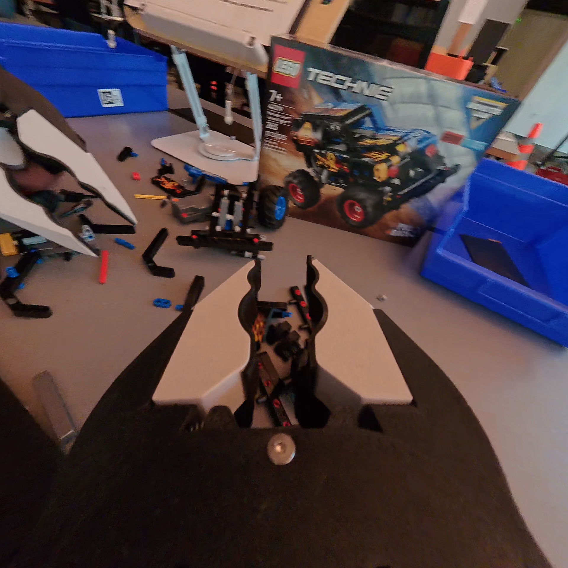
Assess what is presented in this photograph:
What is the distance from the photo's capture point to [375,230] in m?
0.364

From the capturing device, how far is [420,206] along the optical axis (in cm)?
32.6

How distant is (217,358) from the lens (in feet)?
0.240

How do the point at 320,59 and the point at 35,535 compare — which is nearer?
the point at 35,535

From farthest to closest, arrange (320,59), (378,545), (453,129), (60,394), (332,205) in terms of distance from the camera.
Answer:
(332,205) → (453,129) → (320,59) → (60,394) → (378,545)

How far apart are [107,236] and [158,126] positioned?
0.391 m

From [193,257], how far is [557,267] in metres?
0.544

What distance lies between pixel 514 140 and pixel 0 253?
205.6cm

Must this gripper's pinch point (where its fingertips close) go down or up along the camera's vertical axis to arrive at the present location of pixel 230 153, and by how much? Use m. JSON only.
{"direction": "up", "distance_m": 0.241}

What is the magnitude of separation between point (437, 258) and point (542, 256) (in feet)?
0.979

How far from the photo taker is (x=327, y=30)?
299 mm

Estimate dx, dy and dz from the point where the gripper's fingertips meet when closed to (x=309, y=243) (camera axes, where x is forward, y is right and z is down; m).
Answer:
(0.184, 0.035, -0.043)

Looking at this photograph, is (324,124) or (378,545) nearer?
(378,545)

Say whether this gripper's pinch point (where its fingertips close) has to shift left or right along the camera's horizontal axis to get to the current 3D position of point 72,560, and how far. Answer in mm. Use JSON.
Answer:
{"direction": "left", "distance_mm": 33}

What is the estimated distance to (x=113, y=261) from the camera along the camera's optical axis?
254 mm

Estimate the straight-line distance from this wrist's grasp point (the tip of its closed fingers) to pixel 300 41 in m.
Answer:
0.248

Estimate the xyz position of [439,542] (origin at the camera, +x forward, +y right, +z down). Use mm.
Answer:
(38, 25, 42)

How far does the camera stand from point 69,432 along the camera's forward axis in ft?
0.490

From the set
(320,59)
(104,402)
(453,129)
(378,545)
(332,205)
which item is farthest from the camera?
(332,205)

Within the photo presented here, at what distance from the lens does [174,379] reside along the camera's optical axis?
2.63 inches

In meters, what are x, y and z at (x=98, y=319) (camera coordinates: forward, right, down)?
(0.208, -0.162, 0.031)

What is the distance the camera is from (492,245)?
16.20 inches

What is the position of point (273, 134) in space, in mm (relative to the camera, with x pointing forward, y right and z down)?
(295, -13, -185)

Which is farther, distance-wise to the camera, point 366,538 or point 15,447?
point 15,447

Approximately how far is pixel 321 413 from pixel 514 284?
0.260 m

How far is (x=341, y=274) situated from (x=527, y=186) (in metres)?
0.395

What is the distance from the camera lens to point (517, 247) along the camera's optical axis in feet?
1.426
